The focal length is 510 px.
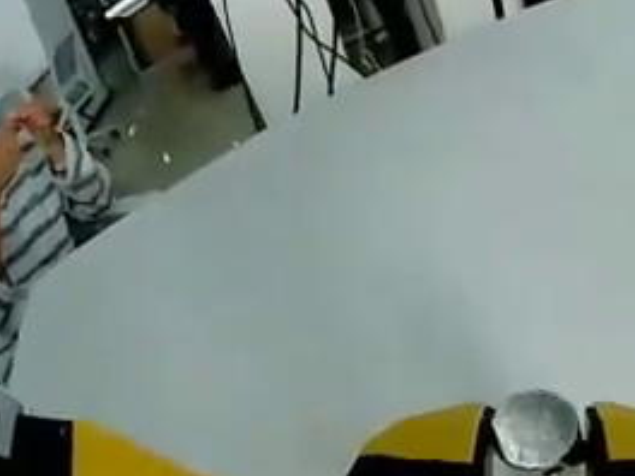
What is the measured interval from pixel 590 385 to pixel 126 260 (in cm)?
33.5

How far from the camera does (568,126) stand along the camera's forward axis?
27.0 cm

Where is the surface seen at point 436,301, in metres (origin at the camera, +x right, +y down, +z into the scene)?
(0.051, 0.028, 0.220)

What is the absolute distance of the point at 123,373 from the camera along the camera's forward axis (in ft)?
0.93

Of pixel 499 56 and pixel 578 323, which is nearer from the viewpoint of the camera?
pixel 578 323

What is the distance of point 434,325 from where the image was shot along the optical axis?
21.0 cm

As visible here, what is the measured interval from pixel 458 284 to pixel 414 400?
0.06 metres

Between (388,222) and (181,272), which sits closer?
(388,222)

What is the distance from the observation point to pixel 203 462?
21.1 cm

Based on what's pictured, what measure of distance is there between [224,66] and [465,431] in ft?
11.61

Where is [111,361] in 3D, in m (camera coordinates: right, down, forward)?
(-0.134, 0.076, 0.296)

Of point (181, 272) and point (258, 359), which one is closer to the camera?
point (258, 359)

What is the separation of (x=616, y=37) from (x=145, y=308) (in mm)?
403

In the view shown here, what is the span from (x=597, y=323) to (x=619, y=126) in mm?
143

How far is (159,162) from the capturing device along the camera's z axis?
8.570 ft

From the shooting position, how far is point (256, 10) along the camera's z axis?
1734 mm

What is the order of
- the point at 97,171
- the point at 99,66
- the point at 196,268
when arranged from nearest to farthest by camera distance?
the point at 196,268 → the point at 97,171 → the point at 99,66

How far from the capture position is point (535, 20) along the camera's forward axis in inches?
16.39

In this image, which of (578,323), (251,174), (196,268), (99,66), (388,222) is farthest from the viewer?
(99,66)

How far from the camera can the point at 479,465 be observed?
0.287ft

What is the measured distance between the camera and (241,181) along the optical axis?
1.286ft

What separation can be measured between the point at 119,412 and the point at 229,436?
3.35 inches

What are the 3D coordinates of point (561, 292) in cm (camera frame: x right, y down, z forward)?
(9.8, 2.4, 19.1)
